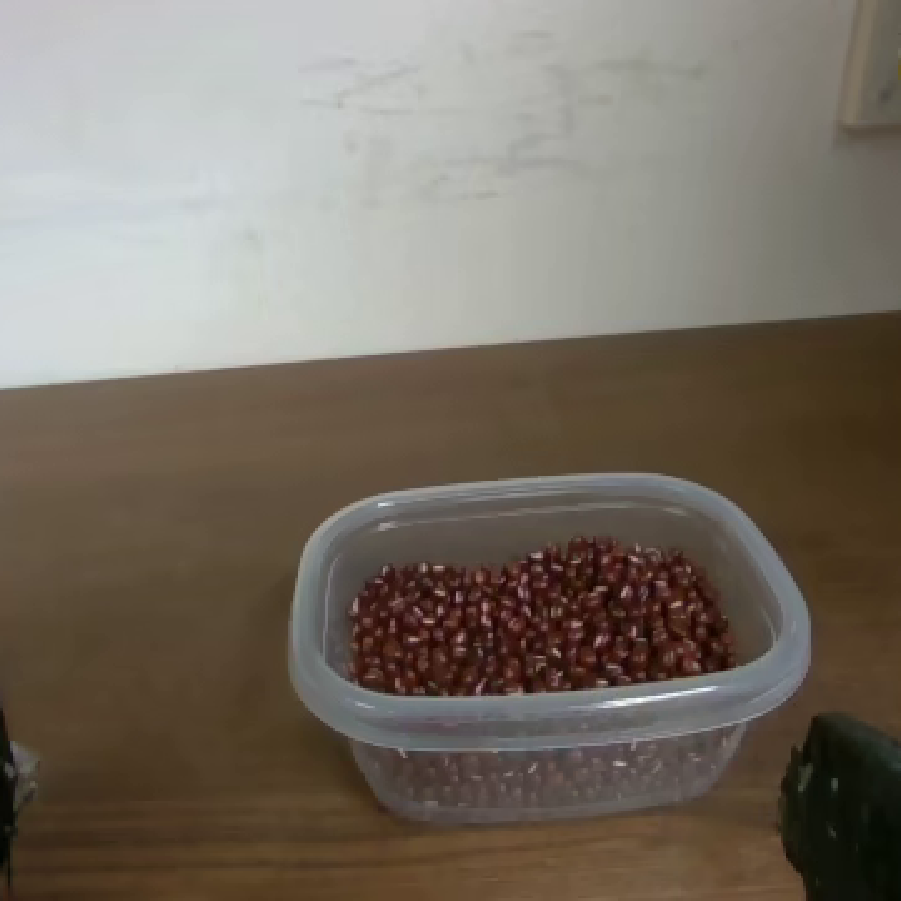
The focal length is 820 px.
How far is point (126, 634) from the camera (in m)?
0.37
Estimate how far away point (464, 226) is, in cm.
58.5
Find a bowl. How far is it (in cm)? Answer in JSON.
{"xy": [594, 752], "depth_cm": 24.4}
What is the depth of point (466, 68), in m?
0.53
